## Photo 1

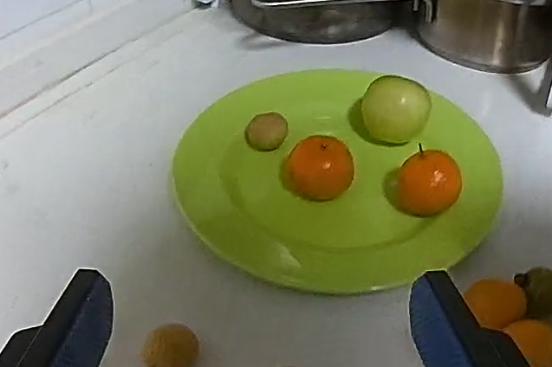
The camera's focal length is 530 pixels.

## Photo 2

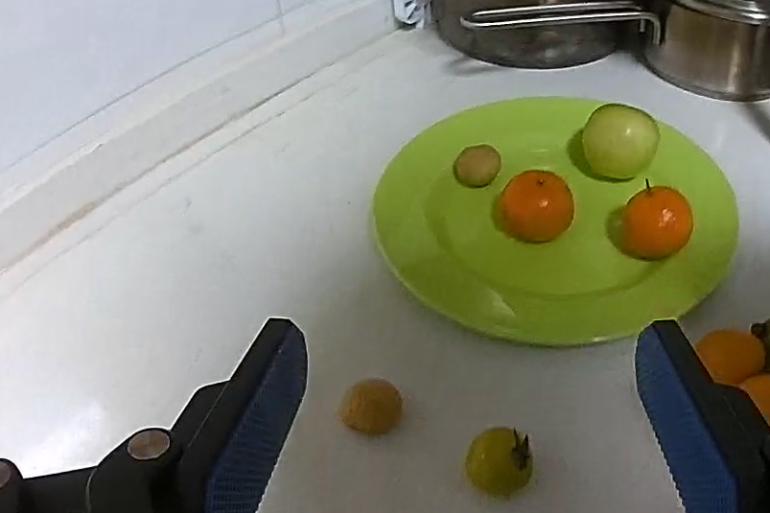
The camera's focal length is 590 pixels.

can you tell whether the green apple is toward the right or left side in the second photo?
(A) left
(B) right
B

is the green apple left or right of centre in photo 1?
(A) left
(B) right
B

